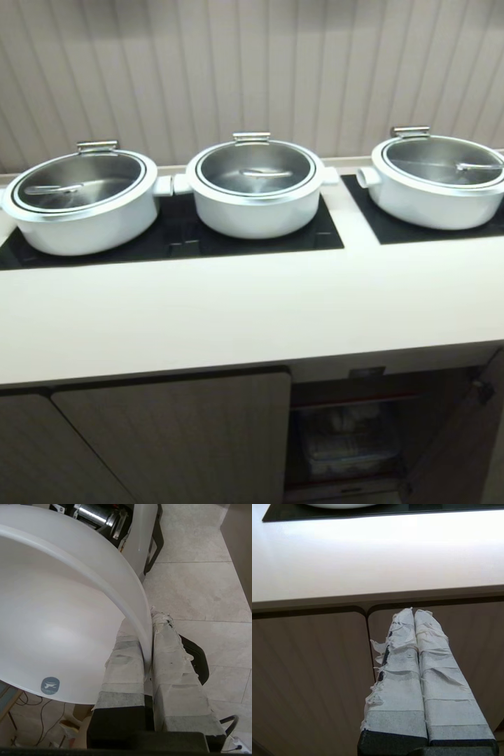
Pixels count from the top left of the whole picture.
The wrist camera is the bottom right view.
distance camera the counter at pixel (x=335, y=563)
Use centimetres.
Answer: 50.2
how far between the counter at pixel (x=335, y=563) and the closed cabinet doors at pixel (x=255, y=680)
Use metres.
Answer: 0.330
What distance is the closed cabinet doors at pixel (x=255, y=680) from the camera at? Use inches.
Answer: 24.1
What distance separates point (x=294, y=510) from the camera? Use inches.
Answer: 26.6
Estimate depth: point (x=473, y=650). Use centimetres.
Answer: 56.7
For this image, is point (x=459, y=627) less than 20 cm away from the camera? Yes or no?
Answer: no
